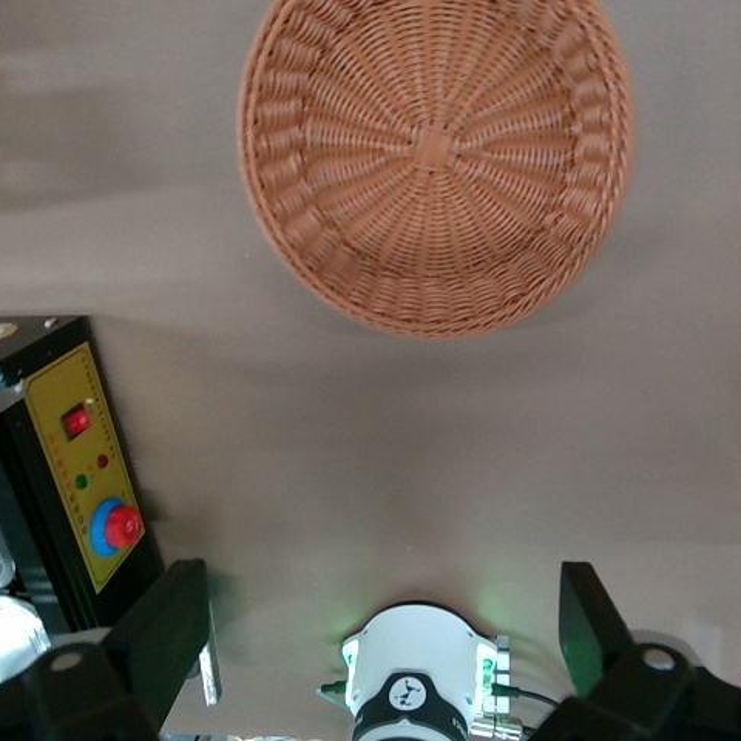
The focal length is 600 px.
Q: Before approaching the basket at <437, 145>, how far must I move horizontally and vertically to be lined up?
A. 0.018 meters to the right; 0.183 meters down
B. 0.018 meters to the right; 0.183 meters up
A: B.
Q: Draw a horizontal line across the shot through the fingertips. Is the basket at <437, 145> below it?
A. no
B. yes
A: A.
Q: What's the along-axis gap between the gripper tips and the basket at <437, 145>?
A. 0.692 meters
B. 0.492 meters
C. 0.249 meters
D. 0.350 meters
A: D.
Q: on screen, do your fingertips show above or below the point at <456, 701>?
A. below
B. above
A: B.
